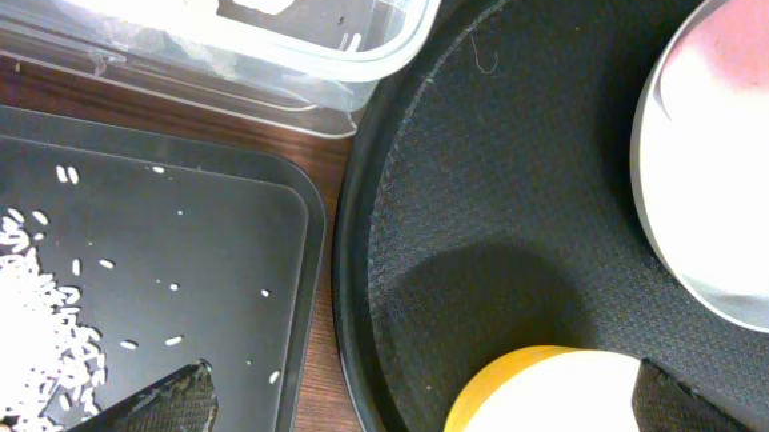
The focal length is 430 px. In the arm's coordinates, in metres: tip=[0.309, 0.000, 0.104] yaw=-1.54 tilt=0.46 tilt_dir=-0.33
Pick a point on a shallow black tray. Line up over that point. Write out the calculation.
Shallow black tray: at (235, 248)
Where the gripper would land: (385, 295)
Gap right in the picture: about -0.067 m
Gap up in the picture: about 0.022 m
Picture right, in the arm's axes = (cos(yaw), sin(yaw)) = (cos(-1.54), sin(-1.54)) = (0.031, -1.000)
Picture up, in the arm's axes = (-sin(yaw), cos(yaw)) = (1.000, 0.031)
Move = gap right * picture right + gap up * picture up = -0.067 * (0.031, -1.000) + 0.022 * (1.000, 0.031) = (0.020, 0.068) m
Target = tip + move = (0.309, 0.000) + (0.020, 0.068) = (0.329, 0.068) m
Distance to move = sqrt(0.020^2 + 0.068^2) = 0.071 m
Lined up before the move (within 0.02 m)? 0.071 >= 0.02, so no
